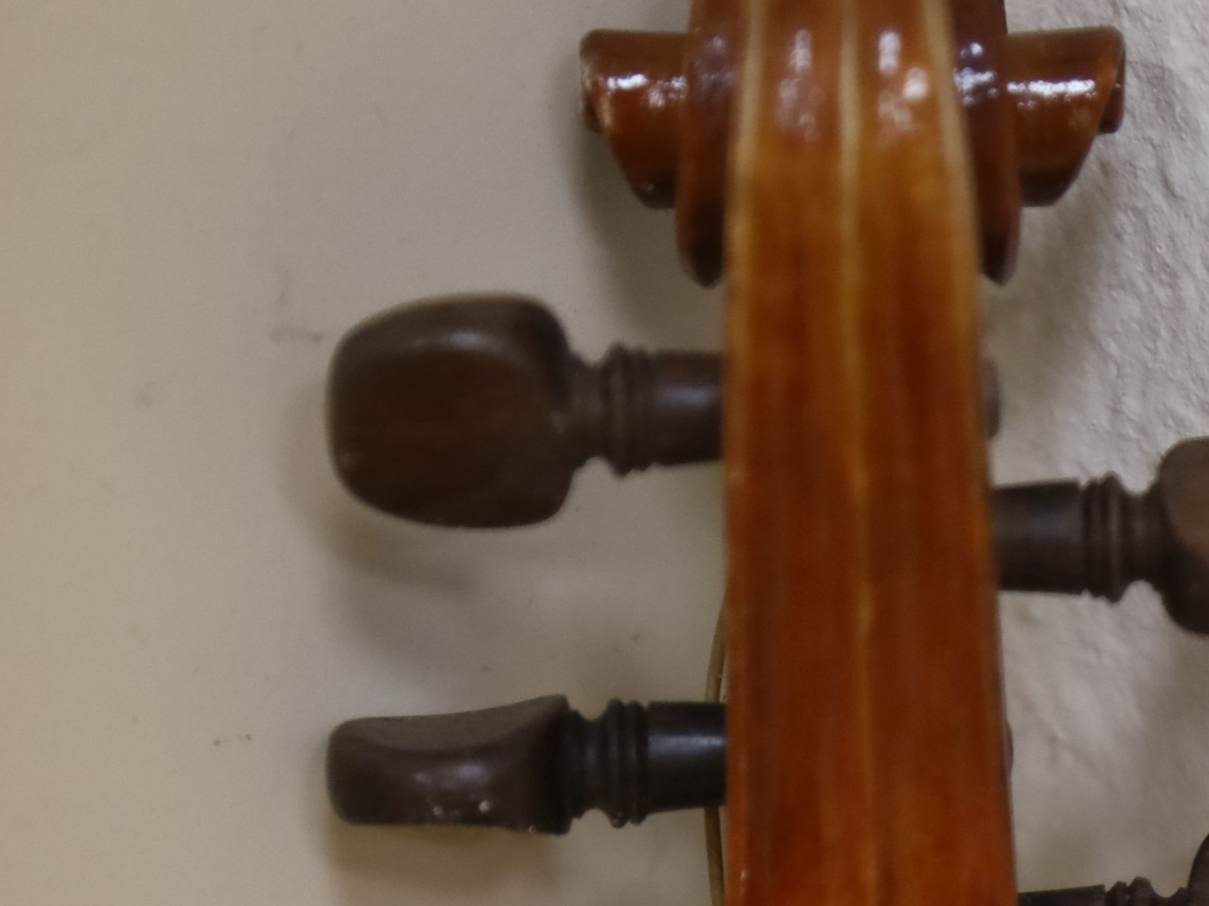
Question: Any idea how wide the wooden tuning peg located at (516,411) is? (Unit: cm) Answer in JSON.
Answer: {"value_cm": 1.7}

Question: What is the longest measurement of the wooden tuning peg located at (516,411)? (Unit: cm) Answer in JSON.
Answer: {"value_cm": 5.1}

